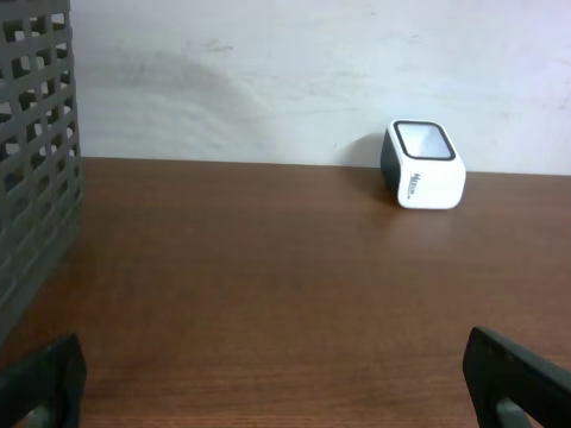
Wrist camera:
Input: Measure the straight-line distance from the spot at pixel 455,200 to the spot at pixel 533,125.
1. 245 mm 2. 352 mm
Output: 1
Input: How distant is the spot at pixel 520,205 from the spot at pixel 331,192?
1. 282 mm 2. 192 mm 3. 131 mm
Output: 1
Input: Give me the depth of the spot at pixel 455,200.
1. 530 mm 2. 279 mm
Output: 1
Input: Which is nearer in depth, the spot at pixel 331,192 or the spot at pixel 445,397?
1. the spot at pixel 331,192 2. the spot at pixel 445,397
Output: 2
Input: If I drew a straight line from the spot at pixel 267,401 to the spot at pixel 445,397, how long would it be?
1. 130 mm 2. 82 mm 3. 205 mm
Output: 1
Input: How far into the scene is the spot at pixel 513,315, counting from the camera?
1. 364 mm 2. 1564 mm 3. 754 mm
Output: 1
